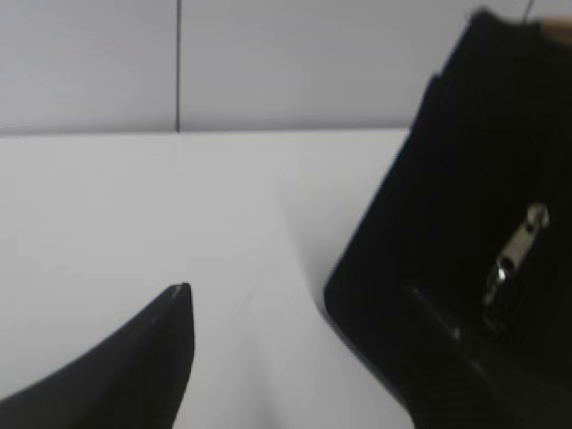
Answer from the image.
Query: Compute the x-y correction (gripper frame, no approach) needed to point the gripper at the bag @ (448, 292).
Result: right: 2.7 in, then down: 1.4 in
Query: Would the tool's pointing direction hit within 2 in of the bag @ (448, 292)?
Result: no
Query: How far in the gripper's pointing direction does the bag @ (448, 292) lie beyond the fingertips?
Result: 2.7 in
